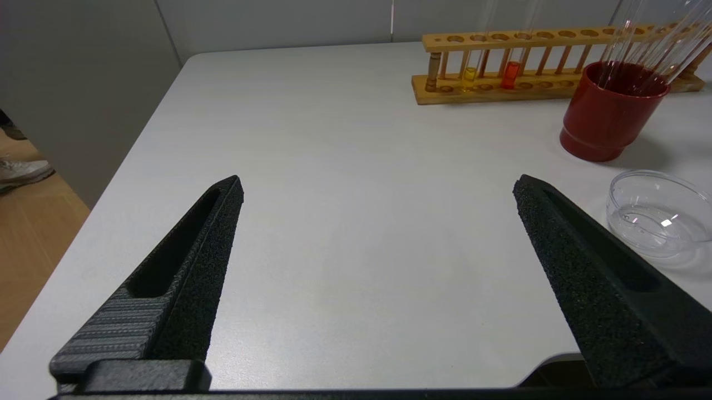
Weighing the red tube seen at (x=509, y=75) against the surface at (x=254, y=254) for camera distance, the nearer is the surface at (x=254, y=254).
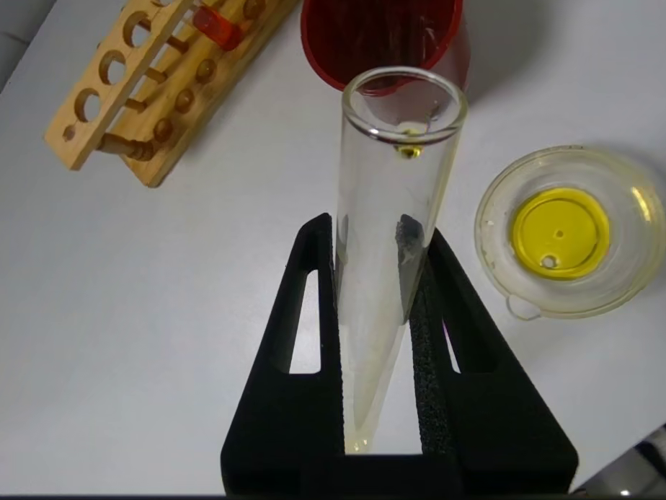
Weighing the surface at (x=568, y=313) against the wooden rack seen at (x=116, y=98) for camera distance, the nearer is the surface at (x=568, y=313).
